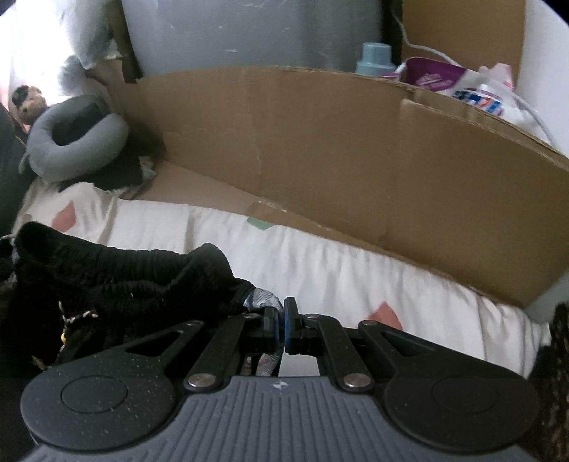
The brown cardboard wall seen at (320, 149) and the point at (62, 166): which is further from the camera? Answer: The point at (62, 166)
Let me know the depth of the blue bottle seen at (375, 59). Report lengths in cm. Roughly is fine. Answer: Roughly 27 cm
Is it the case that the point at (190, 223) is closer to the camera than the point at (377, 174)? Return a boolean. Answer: False
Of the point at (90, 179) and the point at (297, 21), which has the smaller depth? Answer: The point at (297, 21)
